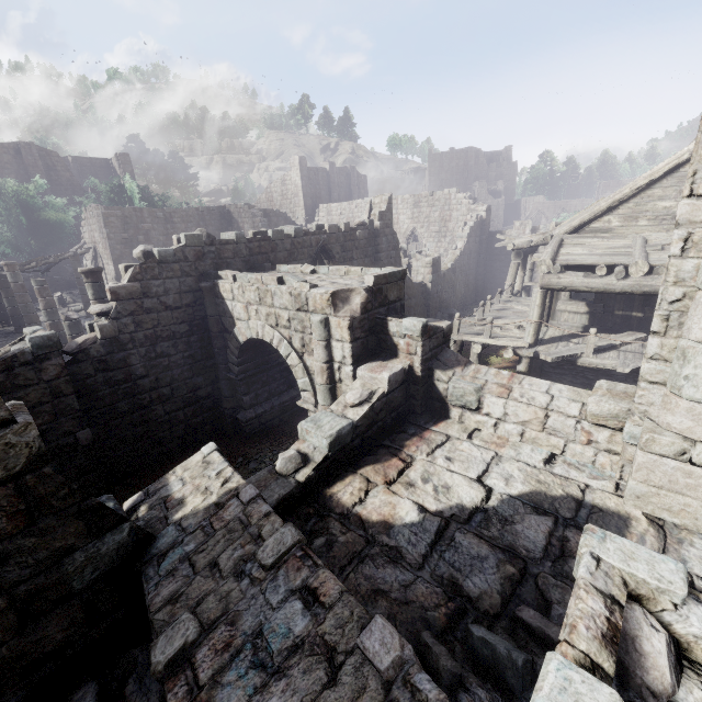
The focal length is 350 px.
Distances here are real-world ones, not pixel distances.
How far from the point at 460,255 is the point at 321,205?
58.3 ft

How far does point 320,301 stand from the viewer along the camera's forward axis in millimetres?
7250

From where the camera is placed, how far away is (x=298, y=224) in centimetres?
3862

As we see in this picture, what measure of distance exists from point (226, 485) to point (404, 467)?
9.85 ft

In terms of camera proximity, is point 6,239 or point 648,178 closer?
point 648,178

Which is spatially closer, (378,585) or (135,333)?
(378,585)

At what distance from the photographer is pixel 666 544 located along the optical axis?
437 cm

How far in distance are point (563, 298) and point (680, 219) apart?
8.86 meters

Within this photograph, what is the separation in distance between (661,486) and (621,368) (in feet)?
19.1

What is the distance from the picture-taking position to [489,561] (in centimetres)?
431

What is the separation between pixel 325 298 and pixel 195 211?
27.8 m

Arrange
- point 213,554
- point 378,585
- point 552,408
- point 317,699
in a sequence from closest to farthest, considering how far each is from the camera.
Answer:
point 317,699 → point 213,554 → point 378,585 → point 552,408

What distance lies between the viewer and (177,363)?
996cm

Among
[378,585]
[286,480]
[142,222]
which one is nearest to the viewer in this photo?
[378,585]

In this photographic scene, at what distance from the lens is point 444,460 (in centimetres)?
615

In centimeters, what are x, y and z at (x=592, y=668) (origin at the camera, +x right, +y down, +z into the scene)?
(108, 142, 157)

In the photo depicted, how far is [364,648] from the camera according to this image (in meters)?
2.17

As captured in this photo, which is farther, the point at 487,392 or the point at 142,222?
the point at 142,222

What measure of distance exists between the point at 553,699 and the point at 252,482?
476 centimetres

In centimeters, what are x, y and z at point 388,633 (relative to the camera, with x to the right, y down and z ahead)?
(24, 177, 220)

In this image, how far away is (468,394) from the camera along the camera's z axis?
686 centimetres

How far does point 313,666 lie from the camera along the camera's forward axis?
7.32 feet

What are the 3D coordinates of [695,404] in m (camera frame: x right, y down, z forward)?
(4.20, 0.65, 4.28)
